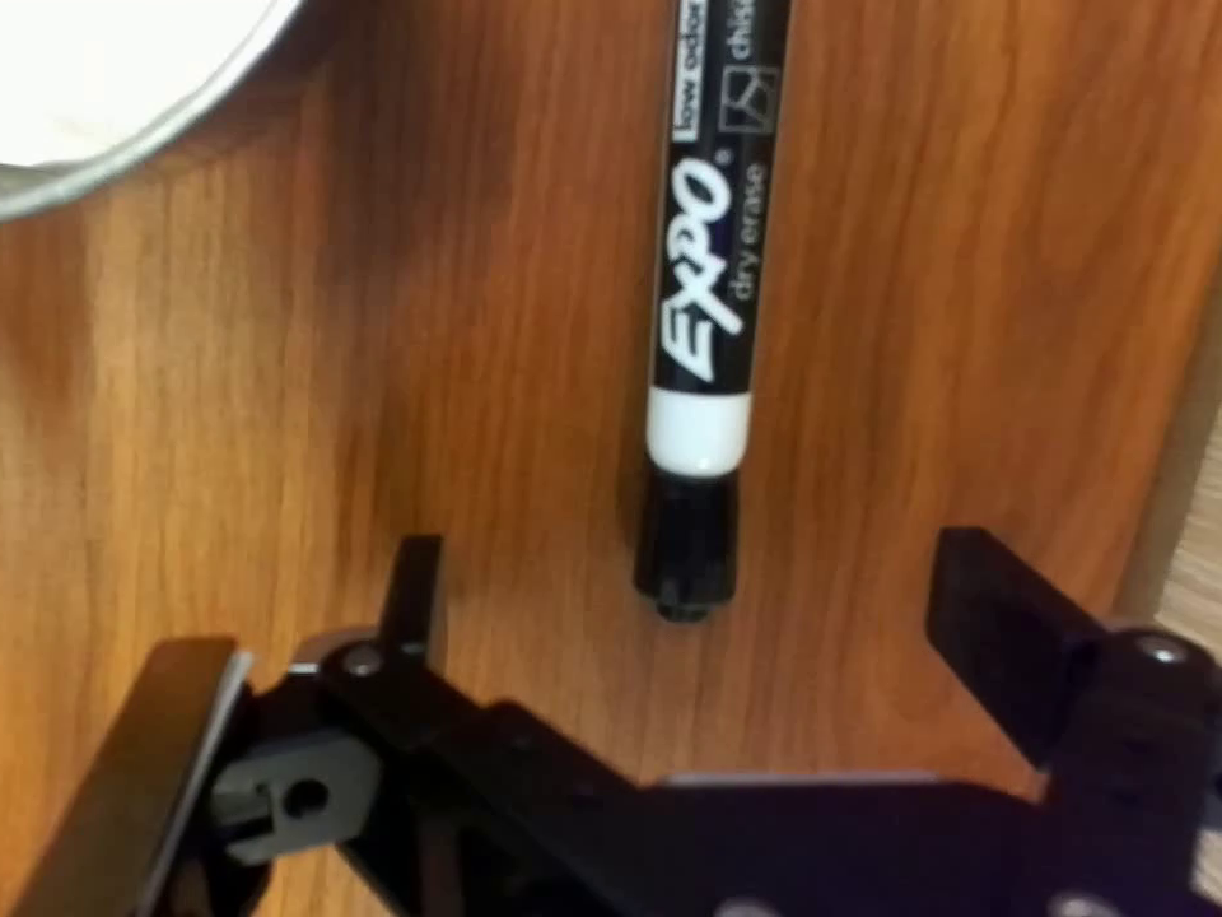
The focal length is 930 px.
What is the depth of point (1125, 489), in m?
0.173
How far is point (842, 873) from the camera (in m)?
0.083
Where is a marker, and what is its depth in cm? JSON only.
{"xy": [688, 450], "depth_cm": 15.1}
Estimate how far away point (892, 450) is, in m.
0.167
